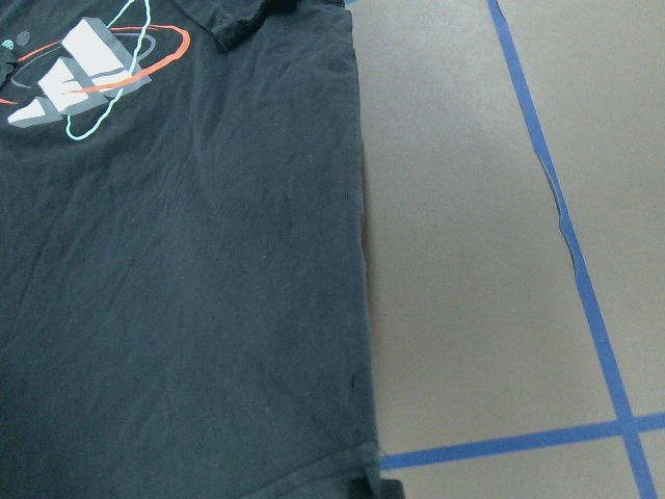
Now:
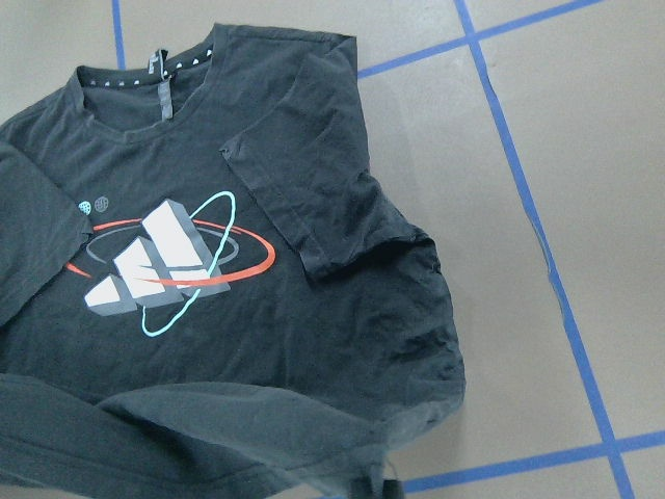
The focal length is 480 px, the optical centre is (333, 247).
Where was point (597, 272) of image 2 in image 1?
[618, 220]
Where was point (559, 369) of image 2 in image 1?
[567, 333]
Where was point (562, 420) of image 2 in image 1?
[569, 392]
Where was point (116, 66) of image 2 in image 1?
out of view
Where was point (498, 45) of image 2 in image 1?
out of view
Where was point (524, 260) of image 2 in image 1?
[530, 206]
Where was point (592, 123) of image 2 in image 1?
[617, 47]
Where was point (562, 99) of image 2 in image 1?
[582, 20]
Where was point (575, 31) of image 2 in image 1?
out of view
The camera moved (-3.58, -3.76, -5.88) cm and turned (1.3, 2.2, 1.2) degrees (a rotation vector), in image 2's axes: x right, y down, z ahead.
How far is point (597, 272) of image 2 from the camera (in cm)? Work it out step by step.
Match in image 1: (618, 220)
Lens distortion: small
Corrected for the turn = (618, 220) rotated by (-1.3, -2.2, -1.2) degrees = (593, 226)
Parallax in y = 226 - 272 = -46 px
Pixels from centre = 226 - 247 = -21 px
Depth = (focal length × move down - pixels from centre × move ahead) / parallax = (480 × (-3.76) - (-21) × (-5.88)) / (-46) = (-1804.8 - 123.48) / (-46) = -1928.28 / (-46) = 41.9 cm
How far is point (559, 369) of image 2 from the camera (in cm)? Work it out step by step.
Match in image 1: (567, 333)
Lens distortion: small
Corrected for the turn = (567, 333) rotated by (-1.3, -2.2, -1.2) degrees = (547, 338)
Parallax in y = 338 - 369 = -31 px
Pixels from centre = 338 - 247 = 91 px
Depth = (focal length × move down - pixels from centre × move ahead) / parallax = (480 × (-3.76) - 91 × (-5.88)) / (-31) = (-1804.8 - (-535.08)) / (-31) = -1269.72 / (-31) = 41.0 cm
